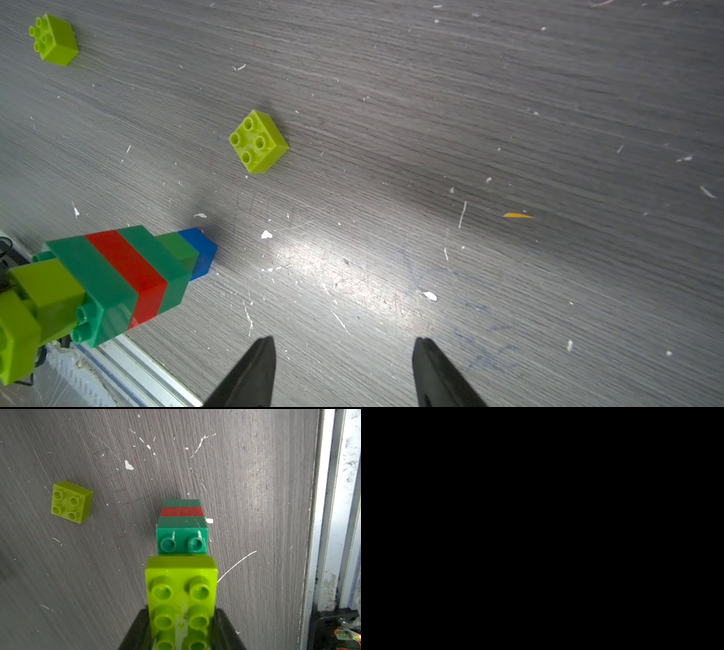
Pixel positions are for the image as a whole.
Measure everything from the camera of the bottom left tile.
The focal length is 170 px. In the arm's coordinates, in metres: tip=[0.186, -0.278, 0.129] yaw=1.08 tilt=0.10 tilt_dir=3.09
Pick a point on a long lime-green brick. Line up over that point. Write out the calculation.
Long lime-green brick: pixel (181, 587)
Where the gripper would land: (178, 619)
Error right in the picture ≈ 0.002 m
Error up in the picture ≈ 0.030 m
Picture right, in the arm's axes = (cos(yaw), sin(yaw)) = (cos(1.08), sin(1.08)) = (0.471, 0.882)
Picture up, in the arm's axes = (-sin(yaw), cos(yaw)) = (-0.882, 0.471)
Move = error right · picture right + error up · picture up = 0.002 · (0.471, 0.882) + 0.030 · (-0.882, 0.471) = (-0.026, 0.016) m
Goal = tip + move = (0.186, -0.278) + (-0.026, 0.016) = (0.160, -0.262) m
Length of the move = √((-0.026)² + 0.016²) = 0.031 m
Already lined up (within 0.02 m)? 0.031 ≥ 0.02, so no
